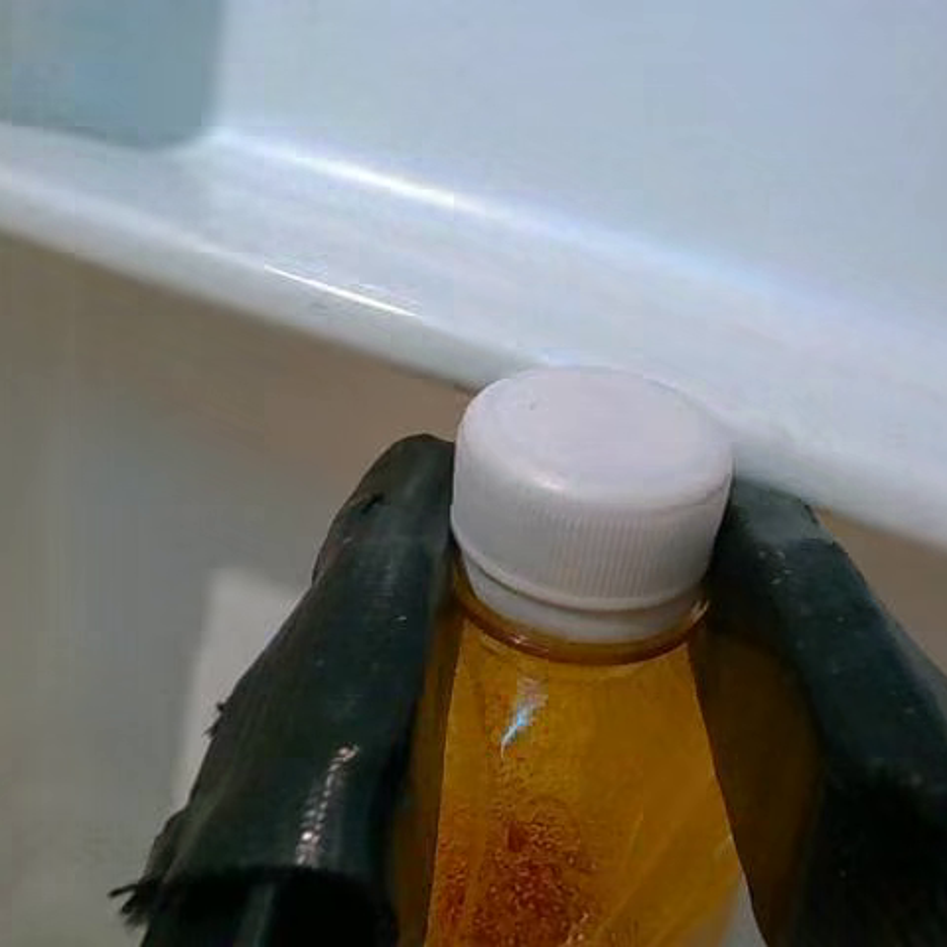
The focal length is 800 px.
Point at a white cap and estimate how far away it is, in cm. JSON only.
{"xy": [592, 472], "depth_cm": 7.3}
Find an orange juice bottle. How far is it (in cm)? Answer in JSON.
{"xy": [581, 817], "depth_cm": 9.1}
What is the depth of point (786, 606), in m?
0.07
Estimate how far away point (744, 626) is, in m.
0.07
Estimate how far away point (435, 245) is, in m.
0.13
